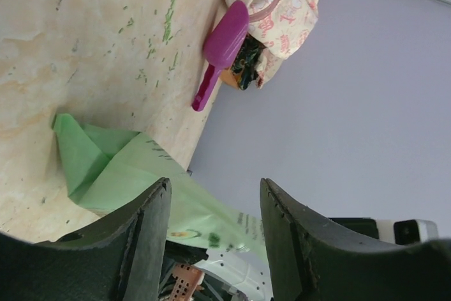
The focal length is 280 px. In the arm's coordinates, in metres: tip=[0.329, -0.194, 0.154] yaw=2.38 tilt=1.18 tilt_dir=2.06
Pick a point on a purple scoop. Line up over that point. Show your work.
Purple scoop: at (228, 35)
Where the gripper would land: (3, 93)
Error right in the picture ≈ 0.299 m
Error up in the picture ≈ -0.208 m (measured parallel to the ground, though from here the point appears above the landing spot)
Picture right, in the arm's axes = (cos(yaw), sin(yaw)) = (cos(2.38), sin(2.38)) = (-0.724, 0.690)
Picture up, in the arm's axes = (-sin(yaw), cos(yaw)) = (-0.690, -0.724)
Move = error right · picture right + error up · picture up = 0.299 · (-0.724, 0.690) + (-0.208) · (-0.690, -0.724) = (-0.073, 0.357) m
Target = tip + move = (0.329, -0.194) + (-0.073, 0.357) = (0.256, 0.163) m
Distance to move = √((-0.073)² + 0.357²) = 0.364 m
Lined up already (within 0.02 m)? 0.364 ≥ 0.02, so no
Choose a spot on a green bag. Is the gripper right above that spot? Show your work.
Green bag: at (115, 162)
Where the gripper would land: (3, 93)
Error right in the picture ≈ 0.002 m
Error up in the picture ≈ -0.074 m
Picture right, in the arm's axes = (cos(yaw), sin(yaw)) = (cos(2.38), sin(2.38)) = (-0.724, 0.690)
Picture up, in the arm's axes = (-sin(yaw), cos(yaw)) = (-0.690, -0.724)
Move = error right · picture right + error up · picture up = 0.002 · (-0.724, 0.690) + (-0.074) · (-0.690, -0.724) = (0.050, 0.055) m
Target = tip + move = (0.329, -0.194) + (0.050, 0.055) = (0.379, -0.139) m
Distance to move = √(0.050² + 0.055²) = 0.074 m
Lined up (within 0.02 m)? 0.074 ≥ 0.02, so no
